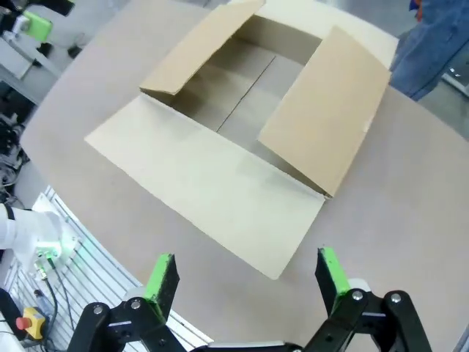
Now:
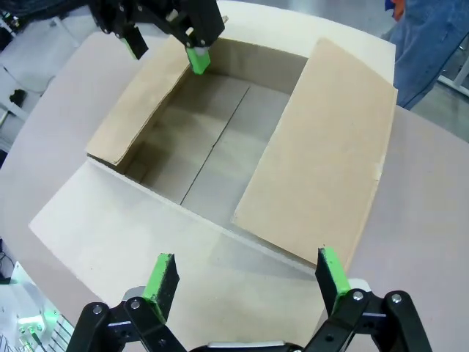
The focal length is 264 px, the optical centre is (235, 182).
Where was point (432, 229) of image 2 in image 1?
[411, 189]
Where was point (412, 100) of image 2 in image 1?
[418, 92]
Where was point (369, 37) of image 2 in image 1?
[376, 29]
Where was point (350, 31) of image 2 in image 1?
[361, 23]
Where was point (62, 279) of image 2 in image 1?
[94, 199]
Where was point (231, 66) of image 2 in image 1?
[262, 38]
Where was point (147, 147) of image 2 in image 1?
[186, 93]
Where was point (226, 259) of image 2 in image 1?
[247, 172]
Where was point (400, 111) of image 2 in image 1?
[396, 92]
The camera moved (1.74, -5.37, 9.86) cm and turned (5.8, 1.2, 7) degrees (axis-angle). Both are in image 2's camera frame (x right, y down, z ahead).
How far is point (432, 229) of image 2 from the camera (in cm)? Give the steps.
Match in image 1: (411, 189)
Lens distortion: too large to triangulate
Estimated depth: about 31.1 cm
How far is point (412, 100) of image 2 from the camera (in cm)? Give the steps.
Match in image 1: (418, 92)
Lens distortion: too large to triangulate
Estimated depth: about 79.9 cm
